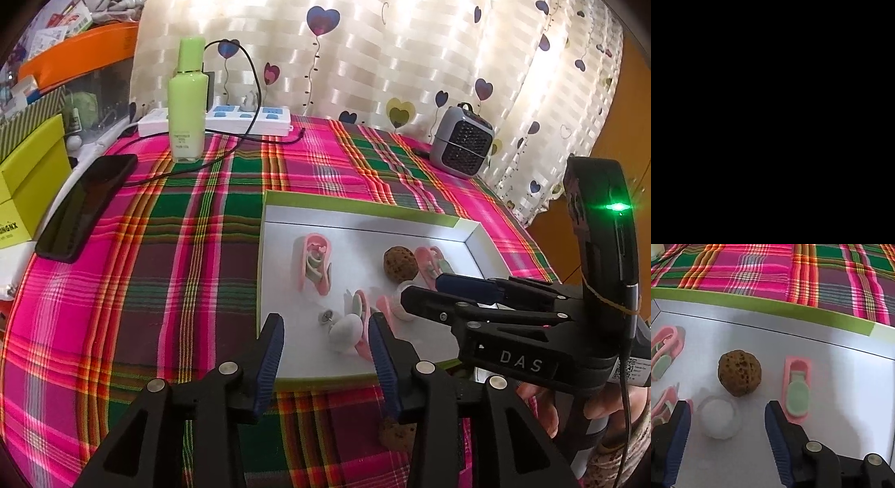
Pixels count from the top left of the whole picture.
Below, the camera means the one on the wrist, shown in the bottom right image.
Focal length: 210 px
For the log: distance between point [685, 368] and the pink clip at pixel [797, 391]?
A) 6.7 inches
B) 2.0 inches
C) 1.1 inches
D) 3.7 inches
D
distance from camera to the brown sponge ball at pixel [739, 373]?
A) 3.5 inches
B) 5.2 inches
B
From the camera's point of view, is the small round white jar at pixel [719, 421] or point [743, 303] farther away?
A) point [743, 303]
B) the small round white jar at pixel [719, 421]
A
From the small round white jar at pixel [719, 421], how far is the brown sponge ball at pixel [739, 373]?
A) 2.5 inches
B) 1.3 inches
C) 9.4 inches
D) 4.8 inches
B
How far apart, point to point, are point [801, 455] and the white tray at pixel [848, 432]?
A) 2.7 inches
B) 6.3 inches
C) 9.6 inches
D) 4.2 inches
A
